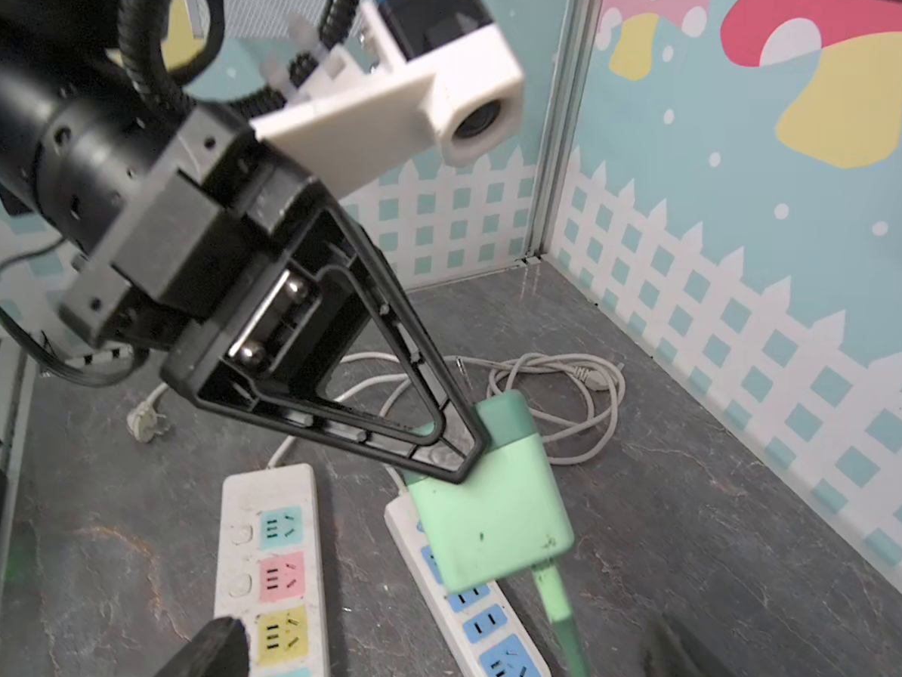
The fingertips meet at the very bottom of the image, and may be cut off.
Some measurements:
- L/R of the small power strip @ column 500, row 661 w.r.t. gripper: Right
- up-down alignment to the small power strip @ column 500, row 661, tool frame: Down 257 millimetres
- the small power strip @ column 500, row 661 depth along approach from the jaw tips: 174 millimetres
